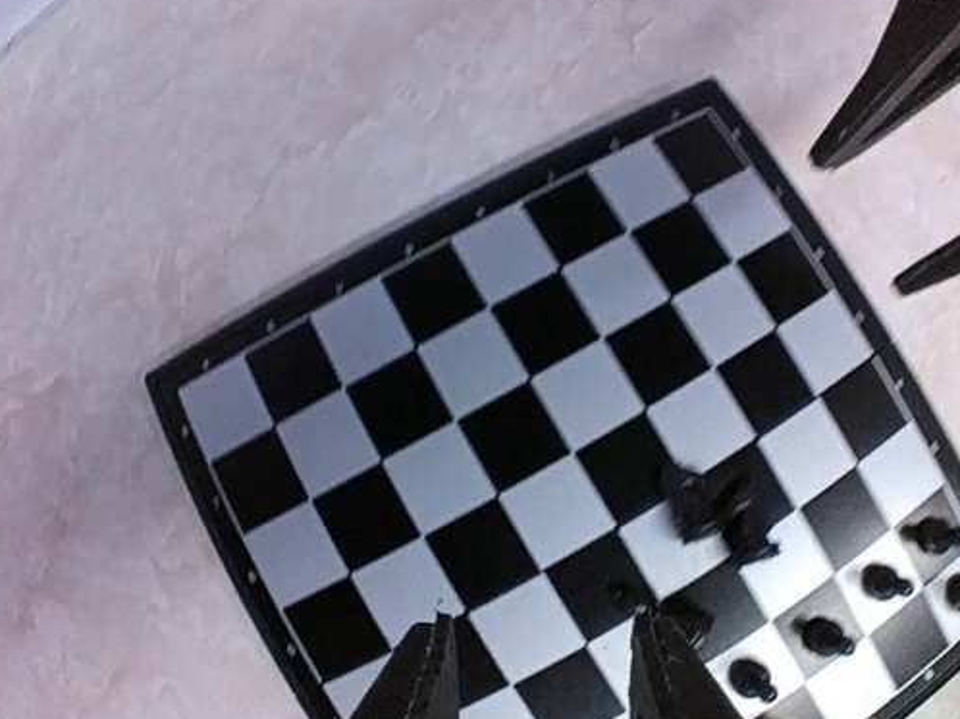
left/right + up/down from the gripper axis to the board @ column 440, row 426 left: 3.5 cm, then down: 6.0 cm
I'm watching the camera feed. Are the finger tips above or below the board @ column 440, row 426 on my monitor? below
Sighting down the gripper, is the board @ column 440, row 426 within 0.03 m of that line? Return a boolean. false
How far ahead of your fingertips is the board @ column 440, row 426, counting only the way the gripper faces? about 14.2 cm
